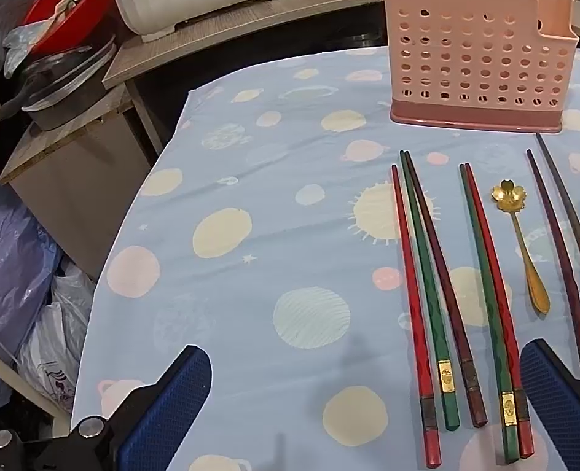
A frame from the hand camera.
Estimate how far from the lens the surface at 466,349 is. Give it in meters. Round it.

The surface at 466,349 sits about 0.19 m away.

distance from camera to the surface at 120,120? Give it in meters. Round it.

0.66 m from the camera.

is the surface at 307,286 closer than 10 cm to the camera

Nope.

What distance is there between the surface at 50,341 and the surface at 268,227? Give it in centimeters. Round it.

Estimated: 81 cm.

